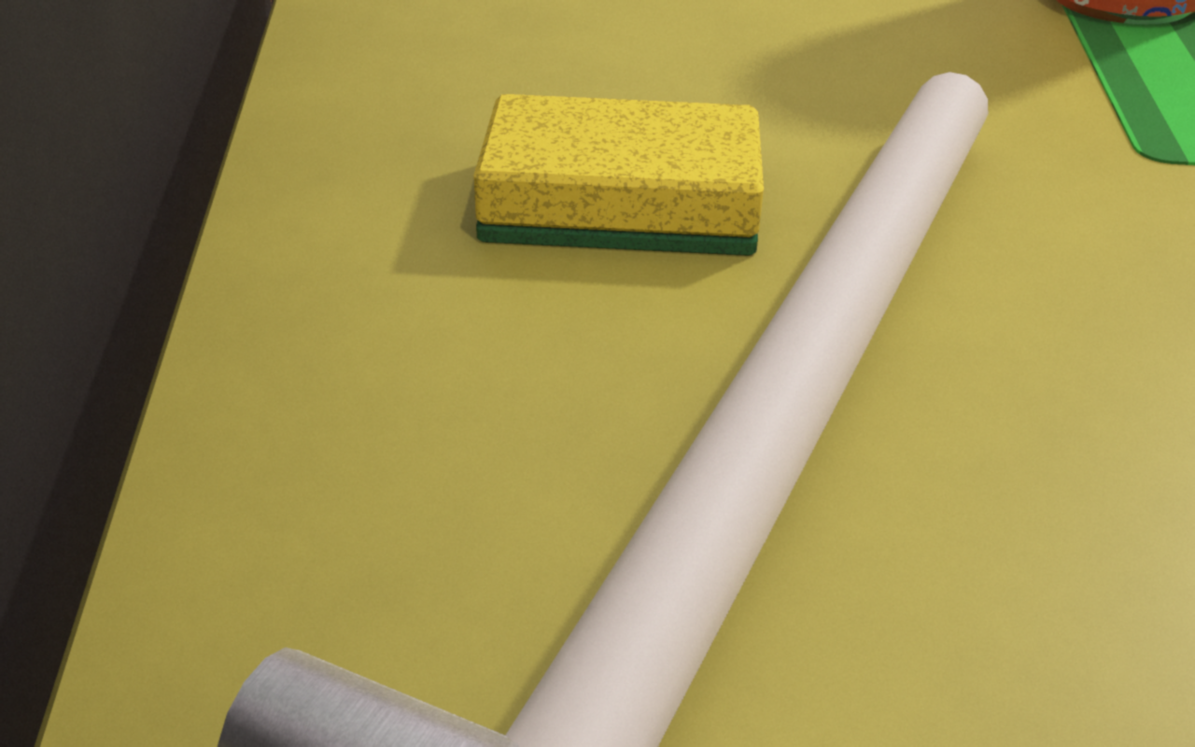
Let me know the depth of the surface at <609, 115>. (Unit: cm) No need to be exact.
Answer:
about 41 cm
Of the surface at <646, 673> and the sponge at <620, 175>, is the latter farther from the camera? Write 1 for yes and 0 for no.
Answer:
1
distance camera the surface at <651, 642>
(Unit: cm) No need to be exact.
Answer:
about 24 cm
